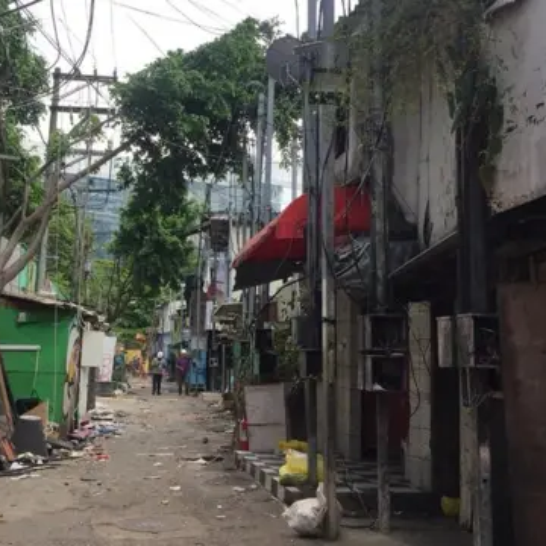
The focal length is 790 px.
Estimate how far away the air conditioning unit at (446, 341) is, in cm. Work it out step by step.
Edge pixels: (445, 315), (446, 368)
Real size ~ 36.0 cm
Size in pixels = sqrt((446 - 445)**2 + (368 - 315)**2) = 53 px
Distance = focal length * real size / size in pixels = 790 * 36.0 / 53 = 536.6 cm
